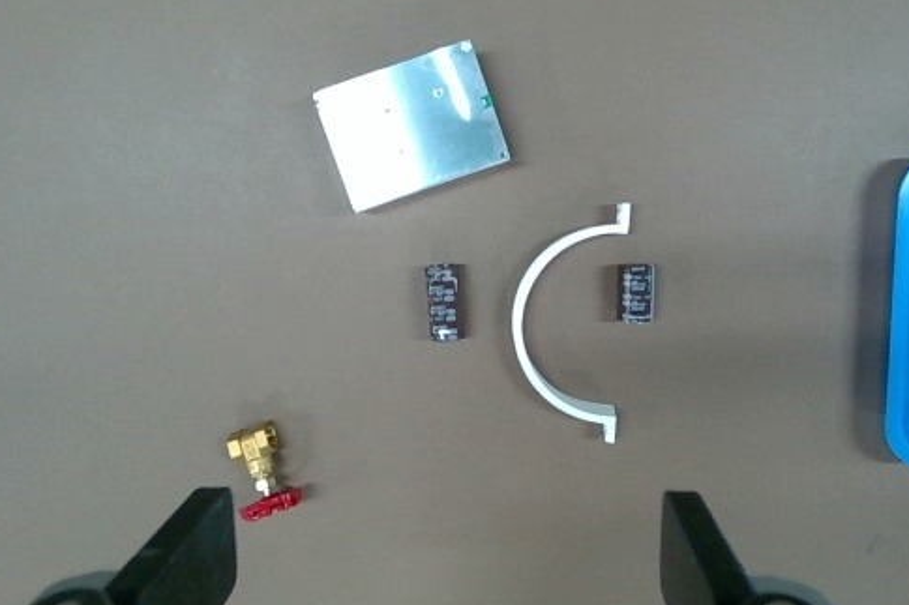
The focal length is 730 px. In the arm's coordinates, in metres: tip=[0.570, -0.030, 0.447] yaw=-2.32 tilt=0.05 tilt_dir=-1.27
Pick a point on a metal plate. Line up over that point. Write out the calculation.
Metal plate: pixel (409, 126)
Spot straight below the gripper: (470, 305)
Gap right in the picture ≈ -0.044 m
Gap up in the picture ≈ 0.145 m
Picture right, in the arm's axes = (cos(yaw), sin(yaw)) = (cos(-2.32), sin(-2.32)) = (-0.681, -0.732)
Picture up, in the arm's axes = (-sin(yaw), cos(yaw)) = (0.732, -0.681)
Move = gap right × picture right + gap up × picture up = -0.044 × (-0.681, -0.732) + 0.145 × (0.732, -0.681) = (0.136, -0.067) m
New position = tip + move = (0.570, -0.030) + (0.136, -0.067) = (0.706, -0.097) m
Length of the move = √(0.136² + (-0.067)²) = 0.152 m
Already lined up (within 0.02 m)? 0.152 ≥ 0.02, so no
